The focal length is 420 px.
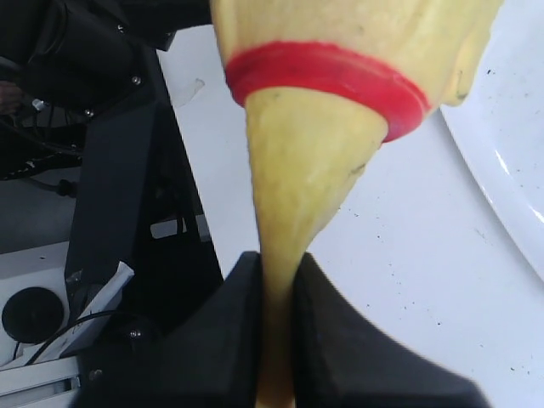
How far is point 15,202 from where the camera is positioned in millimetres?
1429

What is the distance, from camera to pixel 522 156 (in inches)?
11.60

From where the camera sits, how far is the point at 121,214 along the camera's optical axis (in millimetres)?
452

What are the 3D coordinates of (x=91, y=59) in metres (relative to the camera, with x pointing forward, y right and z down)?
(0.396, -0.168, -0.119)

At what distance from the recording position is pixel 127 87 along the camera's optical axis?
17.28 inches

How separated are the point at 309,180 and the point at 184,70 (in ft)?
1.22

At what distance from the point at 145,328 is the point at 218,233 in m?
0.10

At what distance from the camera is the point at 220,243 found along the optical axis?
0.39 meters

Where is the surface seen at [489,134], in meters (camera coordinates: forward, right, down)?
(0.305, 0.157, -0.037)

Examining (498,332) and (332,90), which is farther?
(498,332)

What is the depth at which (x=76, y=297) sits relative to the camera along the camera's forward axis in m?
0.47

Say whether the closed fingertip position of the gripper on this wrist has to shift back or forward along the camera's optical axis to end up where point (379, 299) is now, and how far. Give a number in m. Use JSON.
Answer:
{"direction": "forward", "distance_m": 0.202}

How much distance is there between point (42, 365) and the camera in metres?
0.30

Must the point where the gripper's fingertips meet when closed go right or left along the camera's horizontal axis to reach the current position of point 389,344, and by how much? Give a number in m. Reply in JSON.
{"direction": "right", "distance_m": 0.018}

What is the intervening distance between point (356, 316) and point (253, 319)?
2.0cm

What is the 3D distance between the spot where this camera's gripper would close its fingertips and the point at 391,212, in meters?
0.23

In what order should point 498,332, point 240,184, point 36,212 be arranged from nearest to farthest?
point 498,332 → point 240,184 → point 36,212

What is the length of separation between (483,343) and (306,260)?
0.24m

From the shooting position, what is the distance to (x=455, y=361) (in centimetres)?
29.5

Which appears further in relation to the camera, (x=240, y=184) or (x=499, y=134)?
(x=240, y=184)

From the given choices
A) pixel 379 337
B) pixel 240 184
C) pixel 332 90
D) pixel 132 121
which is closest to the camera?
pixel 379 337

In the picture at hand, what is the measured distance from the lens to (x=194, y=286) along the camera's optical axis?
0.50m

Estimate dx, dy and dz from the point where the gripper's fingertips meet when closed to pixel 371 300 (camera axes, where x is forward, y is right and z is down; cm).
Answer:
(20.5, 7.6, 5.4)

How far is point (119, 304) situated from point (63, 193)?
1015mm

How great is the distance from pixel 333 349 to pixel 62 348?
37.3cm

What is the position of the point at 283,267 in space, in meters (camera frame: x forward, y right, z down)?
(0.101, 0.003, 0.020)

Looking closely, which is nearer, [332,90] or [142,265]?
[332,90]
